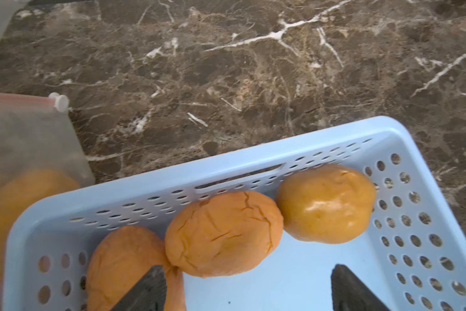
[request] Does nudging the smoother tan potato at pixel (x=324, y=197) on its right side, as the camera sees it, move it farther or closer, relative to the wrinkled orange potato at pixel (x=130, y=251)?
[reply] closer
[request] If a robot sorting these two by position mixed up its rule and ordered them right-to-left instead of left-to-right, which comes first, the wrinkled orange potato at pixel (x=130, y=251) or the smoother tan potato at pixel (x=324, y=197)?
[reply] the smoother tan potato
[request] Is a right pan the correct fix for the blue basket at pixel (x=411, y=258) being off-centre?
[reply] yes
